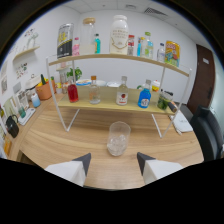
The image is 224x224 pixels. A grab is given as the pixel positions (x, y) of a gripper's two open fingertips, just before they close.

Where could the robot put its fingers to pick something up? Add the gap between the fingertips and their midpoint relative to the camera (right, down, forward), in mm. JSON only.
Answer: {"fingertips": [[106, 132], [132, 137]], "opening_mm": 83, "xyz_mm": [23, 71, 265]}

